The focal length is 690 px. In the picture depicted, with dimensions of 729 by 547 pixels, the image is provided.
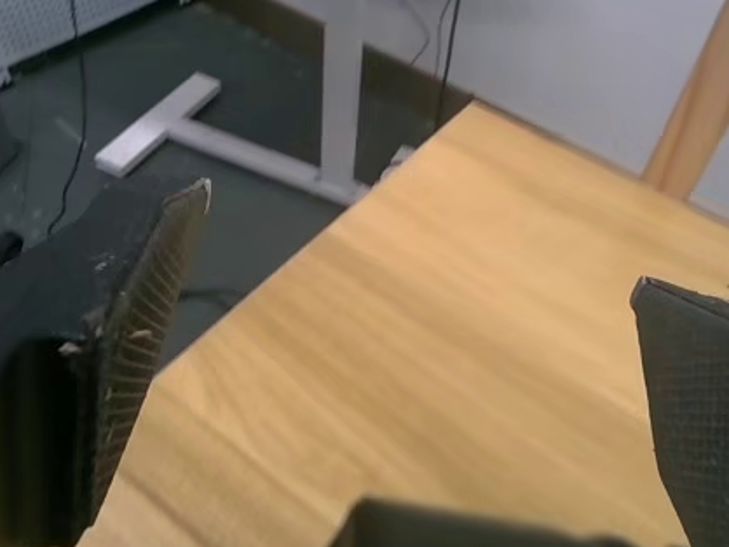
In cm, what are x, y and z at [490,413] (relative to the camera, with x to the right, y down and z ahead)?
(5.3, 5.8, 28.6)

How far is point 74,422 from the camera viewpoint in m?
0.068

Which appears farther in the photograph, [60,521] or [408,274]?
[408,274]

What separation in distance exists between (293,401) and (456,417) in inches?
2.70

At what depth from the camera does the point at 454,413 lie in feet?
0.940

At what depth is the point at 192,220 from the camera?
0.095m

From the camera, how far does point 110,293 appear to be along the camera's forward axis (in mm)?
67

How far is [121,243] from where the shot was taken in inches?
2.90

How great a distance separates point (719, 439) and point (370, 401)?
21.8 centimetres

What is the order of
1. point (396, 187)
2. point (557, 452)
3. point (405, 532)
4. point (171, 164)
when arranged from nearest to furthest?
1. point (405, 532)
2. point (557, 452)
3. point (396, 187)
4. point (171, 164)

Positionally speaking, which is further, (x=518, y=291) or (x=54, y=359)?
(x=518, y=291)

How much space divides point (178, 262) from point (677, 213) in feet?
1.103

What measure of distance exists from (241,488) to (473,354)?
0.113 m

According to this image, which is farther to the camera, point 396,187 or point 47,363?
point 396,187

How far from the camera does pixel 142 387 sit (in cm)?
7.9

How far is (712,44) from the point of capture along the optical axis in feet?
1.008

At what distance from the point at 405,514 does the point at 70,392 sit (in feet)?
0.111

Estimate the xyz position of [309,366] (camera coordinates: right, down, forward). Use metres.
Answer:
(-0.024, 0.041, 0.307)

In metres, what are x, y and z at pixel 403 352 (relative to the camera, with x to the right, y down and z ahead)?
(0.018, 0.035, 0.309)

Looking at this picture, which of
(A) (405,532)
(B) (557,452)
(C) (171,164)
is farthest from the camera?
(C) (171,164)

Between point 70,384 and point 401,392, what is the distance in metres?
0.236

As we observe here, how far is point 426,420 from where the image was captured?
28.5cm

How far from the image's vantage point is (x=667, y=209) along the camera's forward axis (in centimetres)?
35.9
